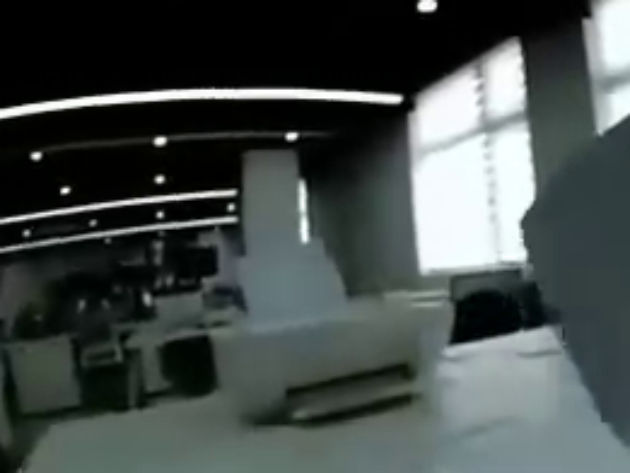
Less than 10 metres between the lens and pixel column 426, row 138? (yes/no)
yes
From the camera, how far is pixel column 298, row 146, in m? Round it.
6.6 metres
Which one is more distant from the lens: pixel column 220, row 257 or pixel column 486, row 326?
pixel column 220, row 257
